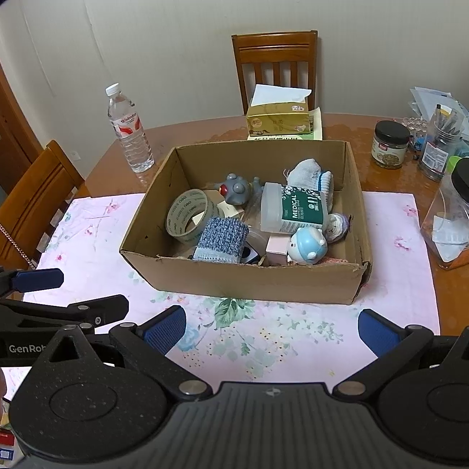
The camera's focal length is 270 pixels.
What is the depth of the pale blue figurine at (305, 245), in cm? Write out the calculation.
Real size ≈ 4.7 cm
Edge pixels: (288, 245), (327, 245)
Size in pixels = 327 - 288 = 39 px
Distance from the camera = focal length * real size / size in pixels = 270 * 4.7 / 39 = 32.5 cm
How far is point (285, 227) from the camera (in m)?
0.336
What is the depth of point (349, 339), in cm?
31.1
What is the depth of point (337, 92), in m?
1.151
